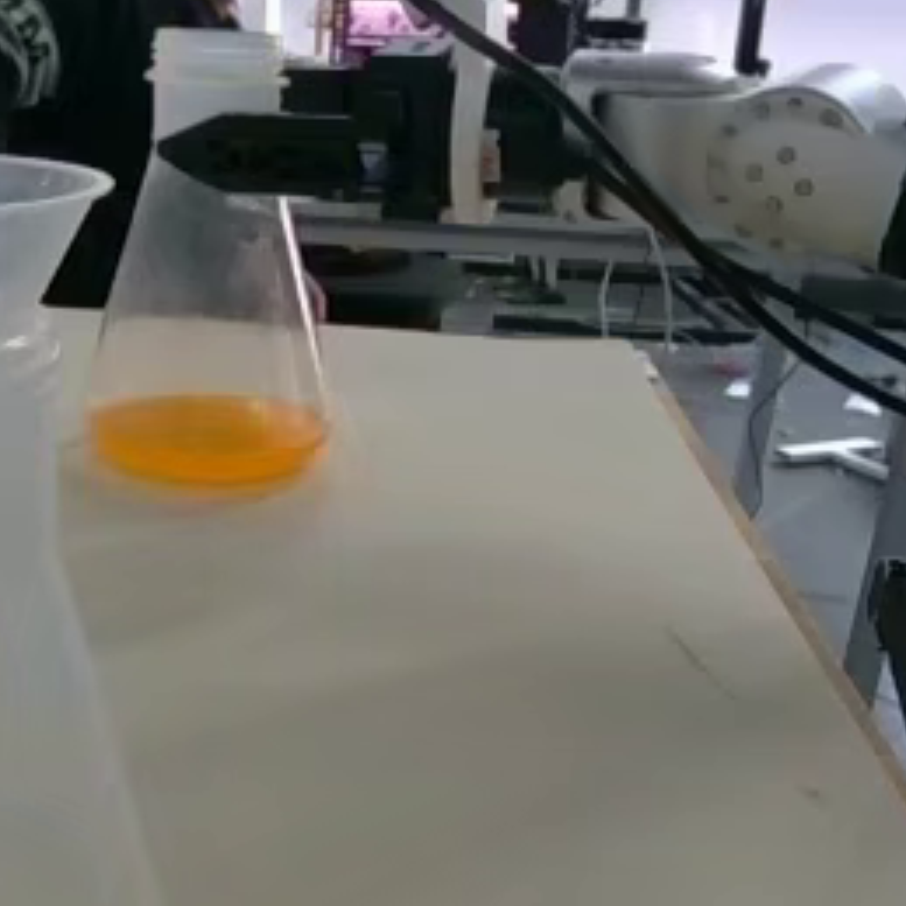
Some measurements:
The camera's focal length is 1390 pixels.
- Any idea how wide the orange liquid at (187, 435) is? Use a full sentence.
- To grasp the orange liquid at (187, 435), the gripper must open about 3.0 cm.
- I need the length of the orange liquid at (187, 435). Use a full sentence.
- Measured along its longest side, the orange liquid at (187, 435) is about 7.8 cm.
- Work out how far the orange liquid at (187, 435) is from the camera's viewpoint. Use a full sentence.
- From the viewpoint of this photo, the orange liquid at (187, 435) is 44.8 cm away.
